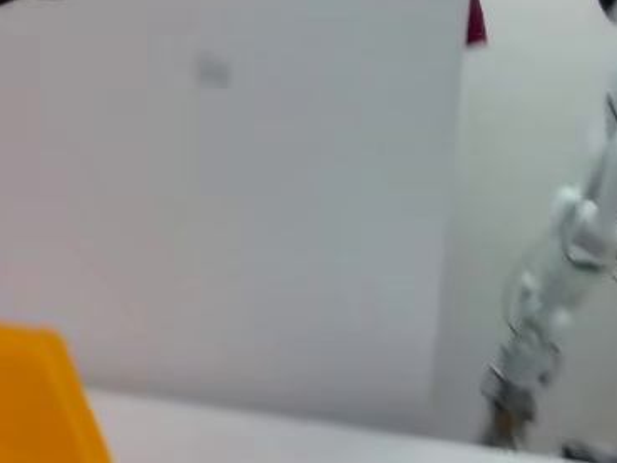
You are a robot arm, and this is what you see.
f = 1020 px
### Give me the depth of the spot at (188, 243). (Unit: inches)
It's roughly 33.0 in from the lens.

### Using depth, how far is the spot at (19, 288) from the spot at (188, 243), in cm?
14.5 cm or so.

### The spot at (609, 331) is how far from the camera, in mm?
2242 mm from the camera.

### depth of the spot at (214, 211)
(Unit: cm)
Roughly 83.3 cm from the viewpoint.

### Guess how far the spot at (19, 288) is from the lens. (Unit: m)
Roughly 0.855 m from the viewpoint.

